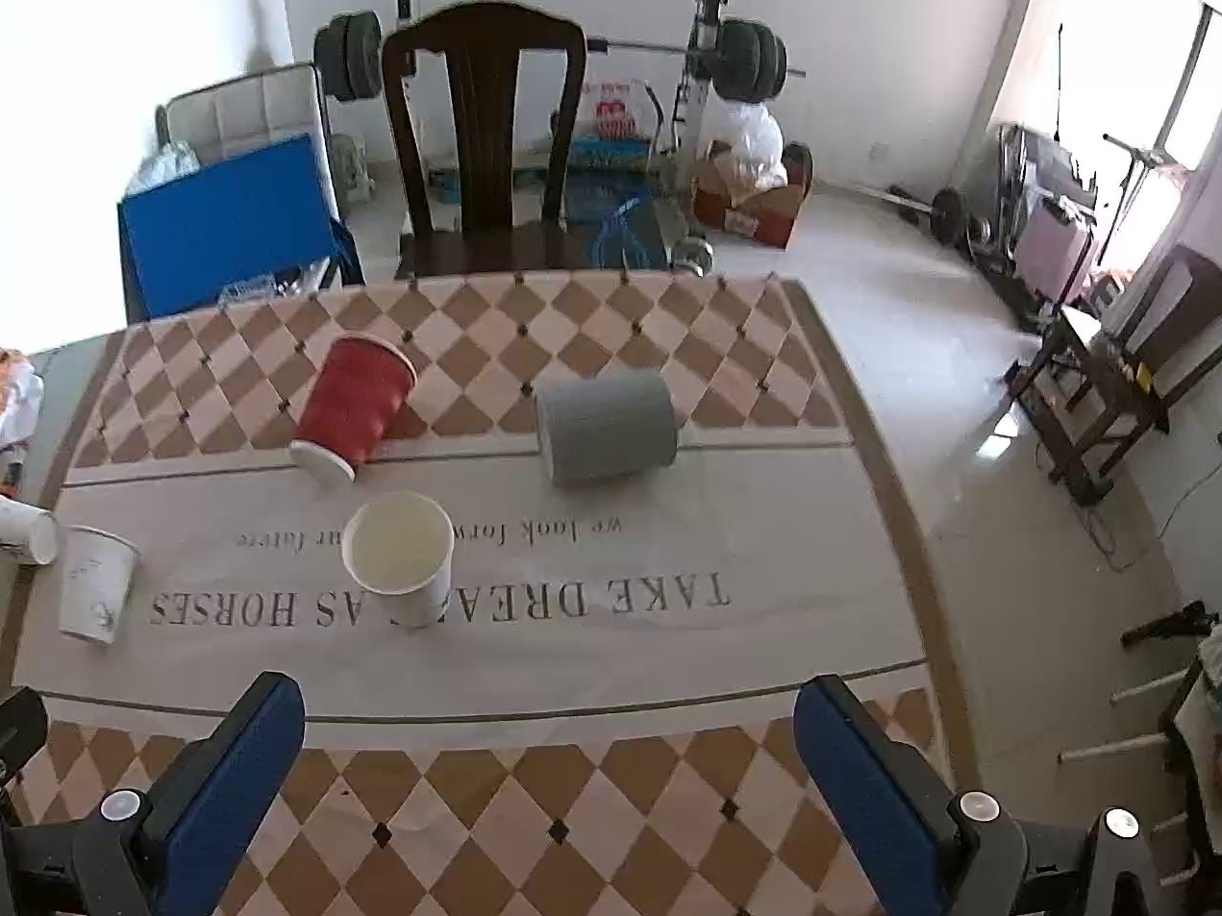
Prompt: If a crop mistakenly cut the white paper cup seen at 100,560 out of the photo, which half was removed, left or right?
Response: left

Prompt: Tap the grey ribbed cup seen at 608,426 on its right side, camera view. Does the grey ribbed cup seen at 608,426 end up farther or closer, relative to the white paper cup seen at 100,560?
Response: closer

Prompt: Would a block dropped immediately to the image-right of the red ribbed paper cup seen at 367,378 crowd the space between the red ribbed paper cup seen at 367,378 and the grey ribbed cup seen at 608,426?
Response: yes

